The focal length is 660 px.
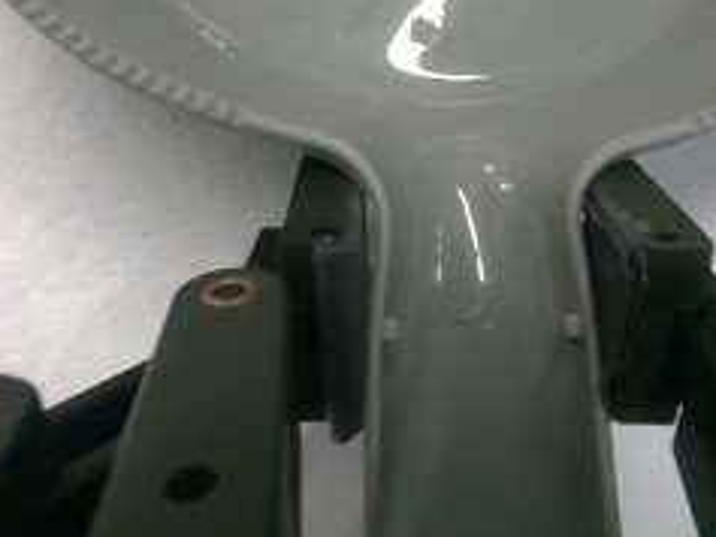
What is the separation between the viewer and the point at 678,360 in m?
0.075

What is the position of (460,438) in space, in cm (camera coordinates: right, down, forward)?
(1.3, 2.1, 8.1)

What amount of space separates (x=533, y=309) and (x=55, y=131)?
8.9 centimetres

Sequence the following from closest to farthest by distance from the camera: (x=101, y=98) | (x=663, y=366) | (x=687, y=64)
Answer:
(x=663, y=366)
(x=687, y=64)
(x=101, y=98)

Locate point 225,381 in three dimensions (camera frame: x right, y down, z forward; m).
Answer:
(-0.012, 0.010, 0.062)

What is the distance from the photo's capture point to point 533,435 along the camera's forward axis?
8.0 cm

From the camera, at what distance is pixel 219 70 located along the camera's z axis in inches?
4.10

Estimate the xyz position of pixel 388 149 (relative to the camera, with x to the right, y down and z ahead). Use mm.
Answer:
(5, -18, 100)

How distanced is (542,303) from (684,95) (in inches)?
1.59

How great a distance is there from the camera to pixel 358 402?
0.082 m

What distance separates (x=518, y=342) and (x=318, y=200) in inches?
1.26

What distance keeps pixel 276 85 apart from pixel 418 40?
25mm

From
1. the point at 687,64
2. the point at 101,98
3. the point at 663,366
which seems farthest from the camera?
the point at 101,98

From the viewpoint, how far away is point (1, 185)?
118 mm

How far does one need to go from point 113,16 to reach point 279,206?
0.040 metres

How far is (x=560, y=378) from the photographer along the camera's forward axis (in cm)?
8.2

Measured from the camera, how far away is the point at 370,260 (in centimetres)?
8.5

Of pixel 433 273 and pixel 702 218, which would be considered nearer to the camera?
pixel 433 273

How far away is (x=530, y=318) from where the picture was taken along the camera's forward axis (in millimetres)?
85

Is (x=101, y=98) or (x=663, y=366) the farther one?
(x=101, y=98)

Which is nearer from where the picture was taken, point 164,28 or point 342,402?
point 342,402

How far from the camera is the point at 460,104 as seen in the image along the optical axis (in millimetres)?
108

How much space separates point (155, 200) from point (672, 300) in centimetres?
8.7
